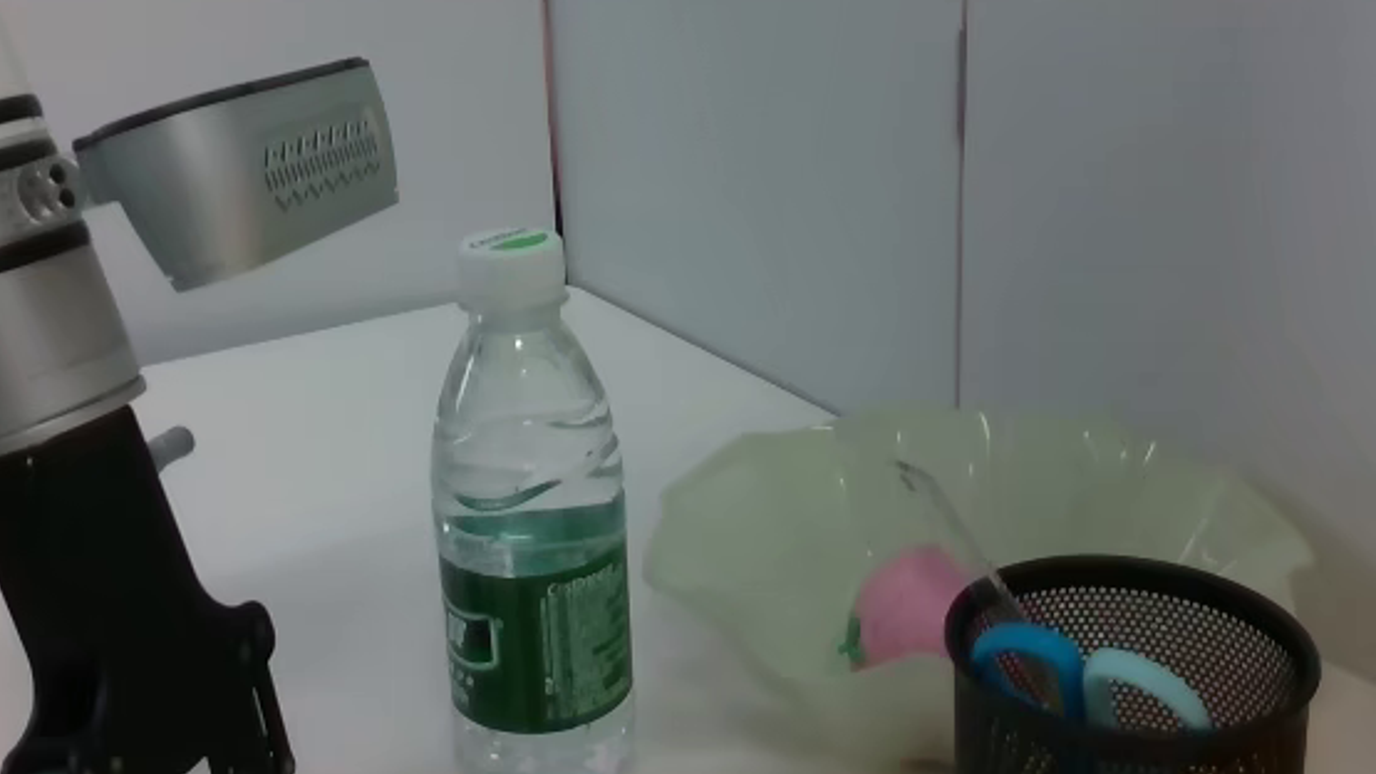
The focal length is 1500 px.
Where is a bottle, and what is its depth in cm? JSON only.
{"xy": [529, 502], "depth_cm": 44.1}
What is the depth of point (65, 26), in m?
0.846
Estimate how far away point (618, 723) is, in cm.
47.2
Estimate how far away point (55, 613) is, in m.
0.356
